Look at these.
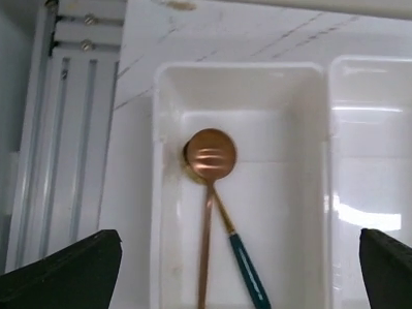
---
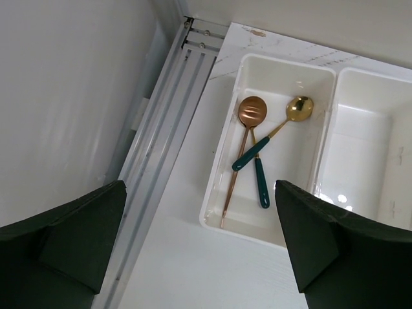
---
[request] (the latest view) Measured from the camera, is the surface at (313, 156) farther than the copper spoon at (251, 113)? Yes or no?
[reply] no
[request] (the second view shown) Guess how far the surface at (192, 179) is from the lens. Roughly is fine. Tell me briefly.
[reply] 0.45 metres from the camera.
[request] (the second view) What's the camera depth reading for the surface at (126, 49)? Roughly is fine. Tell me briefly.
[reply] Roughly 0.47 metres from the viewpoint.
